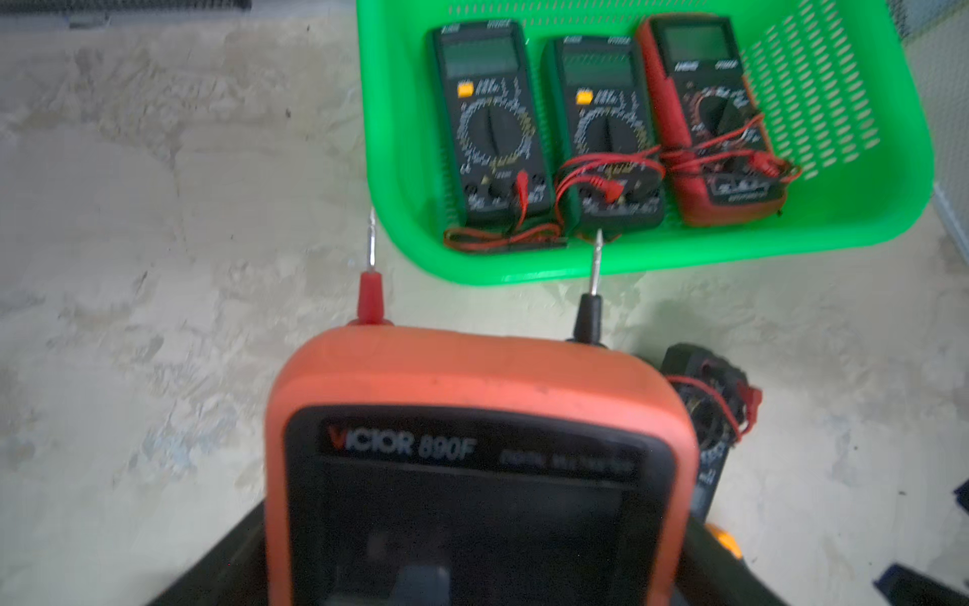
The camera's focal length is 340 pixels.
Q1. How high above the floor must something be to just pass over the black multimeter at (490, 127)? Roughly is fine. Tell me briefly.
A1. Its top is 0.04m up.

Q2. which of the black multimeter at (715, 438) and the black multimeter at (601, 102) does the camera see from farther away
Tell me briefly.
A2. The black multimeter at (601, 102) is farther.

